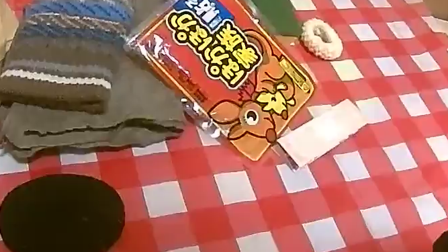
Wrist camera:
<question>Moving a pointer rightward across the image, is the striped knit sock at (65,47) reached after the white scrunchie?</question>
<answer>no</answer>
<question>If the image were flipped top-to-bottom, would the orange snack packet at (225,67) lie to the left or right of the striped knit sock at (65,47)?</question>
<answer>right</answer>
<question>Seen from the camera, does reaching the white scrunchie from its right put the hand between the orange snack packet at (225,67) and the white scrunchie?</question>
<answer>no</answer>
